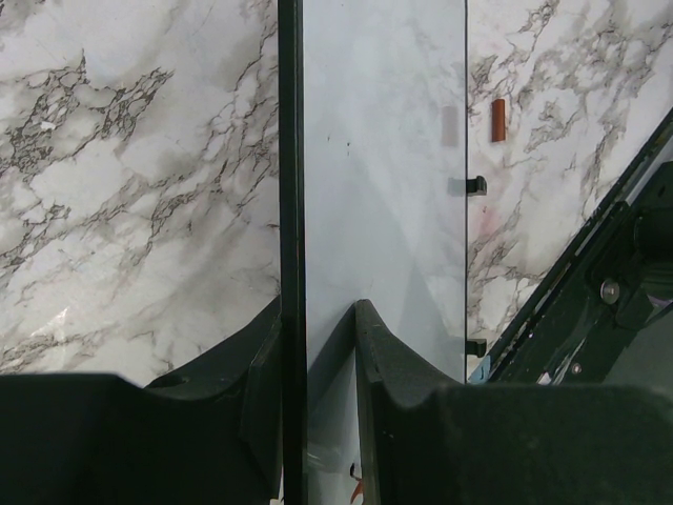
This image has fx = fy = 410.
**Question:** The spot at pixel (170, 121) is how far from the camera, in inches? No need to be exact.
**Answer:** 12 in

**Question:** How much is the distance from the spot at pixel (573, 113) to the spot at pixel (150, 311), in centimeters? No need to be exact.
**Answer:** 47 cm

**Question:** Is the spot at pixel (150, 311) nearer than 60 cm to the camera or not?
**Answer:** yes

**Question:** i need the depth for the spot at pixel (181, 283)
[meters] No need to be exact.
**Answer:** 0.31 m

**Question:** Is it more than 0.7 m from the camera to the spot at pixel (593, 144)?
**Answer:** no

